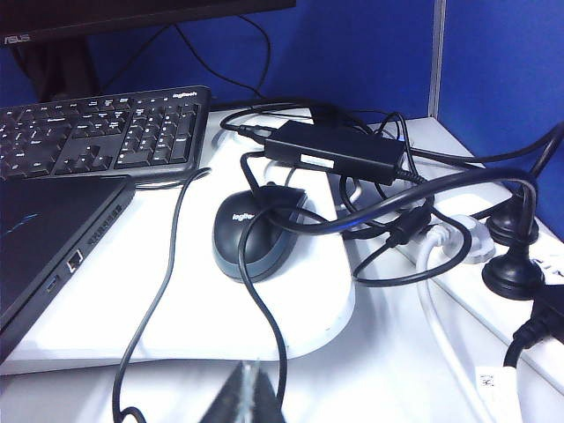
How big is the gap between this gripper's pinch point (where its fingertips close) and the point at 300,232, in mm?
141

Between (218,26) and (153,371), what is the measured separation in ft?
1.53

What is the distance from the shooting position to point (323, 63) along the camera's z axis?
59.0cm

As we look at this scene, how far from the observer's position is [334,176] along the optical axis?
392 mm

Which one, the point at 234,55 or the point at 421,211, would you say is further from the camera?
the point at 234,55

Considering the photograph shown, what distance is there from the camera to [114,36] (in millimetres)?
566

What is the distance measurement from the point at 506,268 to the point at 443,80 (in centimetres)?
38.8

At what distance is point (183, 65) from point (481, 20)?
15.54 inches

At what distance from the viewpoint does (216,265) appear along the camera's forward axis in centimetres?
28.0

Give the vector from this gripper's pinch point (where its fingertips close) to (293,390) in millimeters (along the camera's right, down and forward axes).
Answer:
(13, 78, 161)

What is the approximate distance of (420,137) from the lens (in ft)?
1.93

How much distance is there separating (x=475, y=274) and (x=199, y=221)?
0.713 ft

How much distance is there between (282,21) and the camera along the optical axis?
56.1 cm

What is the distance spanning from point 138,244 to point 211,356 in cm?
12.7

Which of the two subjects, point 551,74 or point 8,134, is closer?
point 551,74

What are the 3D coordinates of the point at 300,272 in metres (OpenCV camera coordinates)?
(0.008, 0.041, 0.261)

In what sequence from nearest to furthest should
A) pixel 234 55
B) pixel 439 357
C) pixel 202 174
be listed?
pixel 439 357, pixel 202 174, pixel 234 55

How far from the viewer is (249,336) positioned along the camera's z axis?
0.736 feet

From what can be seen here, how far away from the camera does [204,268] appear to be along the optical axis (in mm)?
280

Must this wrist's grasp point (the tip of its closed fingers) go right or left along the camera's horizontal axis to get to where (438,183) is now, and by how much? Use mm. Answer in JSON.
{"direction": "right", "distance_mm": 83}

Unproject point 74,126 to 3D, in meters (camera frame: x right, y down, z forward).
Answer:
(-0.243, -0.096, 0.461)

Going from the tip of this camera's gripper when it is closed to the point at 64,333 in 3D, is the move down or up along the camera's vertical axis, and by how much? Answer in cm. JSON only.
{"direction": "down", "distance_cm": 3.7}

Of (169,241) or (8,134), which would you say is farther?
(8,134)

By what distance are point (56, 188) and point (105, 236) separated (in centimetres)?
8.5

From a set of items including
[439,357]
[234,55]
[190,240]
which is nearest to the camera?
[439,357]

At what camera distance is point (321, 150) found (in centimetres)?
37.4

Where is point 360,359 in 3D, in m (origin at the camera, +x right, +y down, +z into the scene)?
(0.050, 0.101, 0.273)
